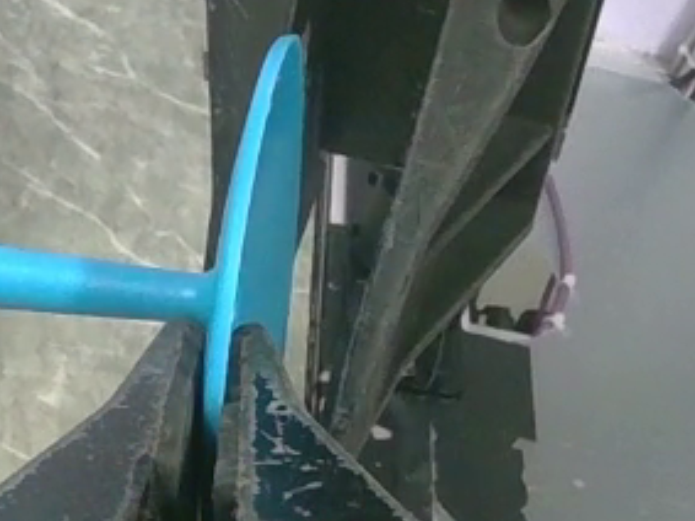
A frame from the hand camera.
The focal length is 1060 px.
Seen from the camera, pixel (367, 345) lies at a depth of 17.5 cm.
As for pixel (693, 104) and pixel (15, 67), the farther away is pixel (693, 104).
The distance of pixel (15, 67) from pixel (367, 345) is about 57.2 cm.
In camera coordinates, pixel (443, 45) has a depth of 16.8 cm.
